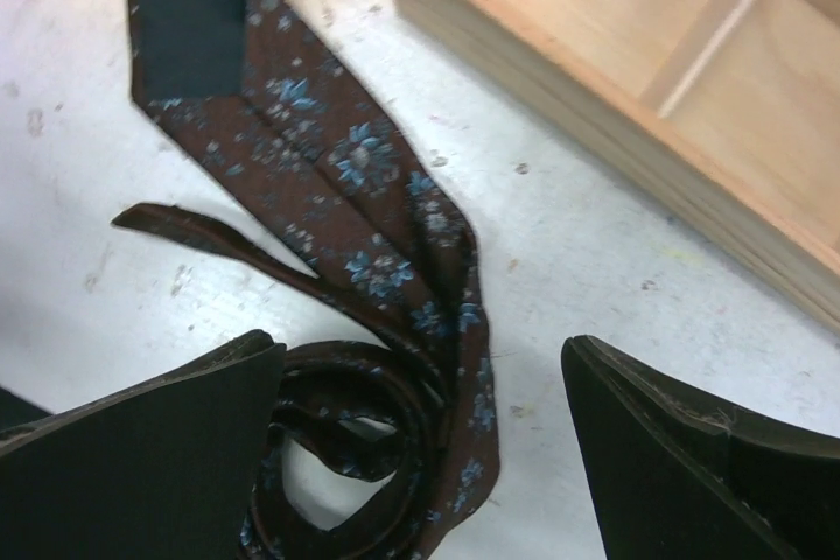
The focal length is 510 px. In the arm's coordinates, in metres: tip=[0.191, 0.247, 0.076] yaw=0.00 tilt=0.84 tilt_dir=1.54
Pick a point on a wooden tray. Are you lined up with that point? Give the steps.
Wooden tray: at (748, 102)
Going straight down, the gripper lands at: (417, 316)
Error right in the image ≈ 0.148 m
Error up in the image ≈ 0.095 m
Image right, in the arm's axes = (cos(yaw), sin(yaw)) = (cos(0.00), sin(0.00)) = (1.000, 0.000)
Image up, in the arm's axes = (-sin(yaw), cos(yaw)) = (0.000, 1.000)
Move = error right × image right + error up × image up = 0.148 × (1.000, 0.000) + 0.095 × (0.000, 1.000) = (0.148, 0.095) m
Goal = tip + move = (0.191, 0.247) + (0.148, 0.095) = (0.339, 0.342) m
Distance to move = √(0.148² + 0.095²) = 0.176 m
Lined up (within 0.02 m)? 0.176 ≥ 0.02, so no
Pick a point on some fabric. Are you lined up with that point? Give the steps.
Fabric: at (298, 142)
Going straight down, the gripper lands at: (417, 316)
Error right in the image ≈ -0.050 m
Error up in the image ≈ 0.074 m
Image right, in the arm's axes = (cos(yaw), sin(yaw)) = (cos(0.00), sin(0.00)) = (1.000, 0.000)
Image up, in the arm's axes = (-sin(yaw), cos(yaw)) = (0.000, 1.000)
Move = error right × image right + error up × image up = -0.050 × (1.000, 0.000) + 0.074 × (0.000, 1.000) = (-0.050, 0.074) m
Goal = tip + move = (0.191, 0.247) + (-0.050, 0.074) = (0.141, 0.321) m
Distance to move = √((-0.050)² + 0.074²) = 0.089 m
Lined up (within 0.02 m)? 0.089 ≥ 0.02, so no
